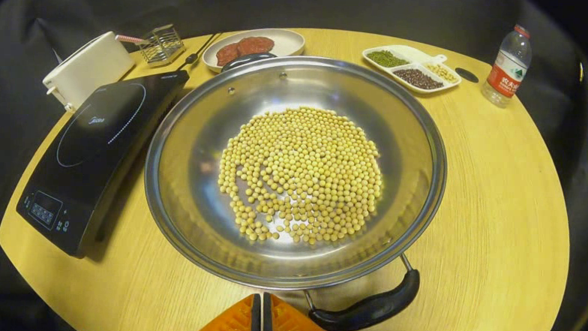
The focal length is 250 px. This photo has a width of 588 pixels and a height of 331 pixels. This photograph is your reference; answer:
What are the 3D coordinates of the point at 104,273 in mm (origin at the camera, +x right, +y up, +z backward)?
(-219, -136, -188)

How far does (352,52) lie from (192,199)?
17.23 inches

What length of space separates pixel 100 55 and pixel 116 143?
1.345 feet

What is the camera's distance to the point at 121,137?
25.2cm

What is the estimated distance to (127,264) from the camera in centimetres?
19.7

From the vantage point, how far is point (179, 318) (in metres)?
0.163

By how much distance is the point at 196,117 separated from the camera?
0.247 metres

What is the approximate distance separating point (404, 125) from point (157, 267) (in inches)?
12.04

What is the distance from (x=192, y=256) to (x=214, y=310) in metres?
0.081

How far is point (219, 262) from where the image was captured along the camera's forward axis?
0.500ft

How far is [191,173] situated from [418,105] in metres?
0.242

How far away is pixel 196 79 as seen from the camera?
0.406 meters

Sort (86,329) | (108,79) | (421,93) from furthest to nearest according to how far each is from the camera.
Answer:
(108,79) > (421,93) > (86,329)

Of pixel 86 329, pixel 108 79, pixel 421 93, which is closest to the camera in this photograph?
pixel 86 329

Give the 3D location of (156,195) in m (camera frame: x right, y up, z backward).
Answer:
(-0.114, -0.025, -0.175)

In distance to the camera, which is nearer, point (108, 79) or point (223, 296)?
point (223, 296)

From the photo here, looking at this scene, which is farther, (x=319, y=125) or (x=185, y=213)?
(x=319, y=125)

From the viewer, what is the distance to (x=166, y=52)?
1.517 ft

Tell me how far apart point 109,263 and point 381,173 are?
0.327m

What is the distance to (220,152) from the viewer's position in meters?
0.259

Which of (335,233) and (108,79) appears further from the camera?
(108,79)

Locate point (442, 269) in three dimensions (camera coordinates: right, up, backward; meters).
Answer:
(0.149, -0.104, -0.181)

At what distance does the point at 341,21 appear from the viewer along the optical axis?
512mm
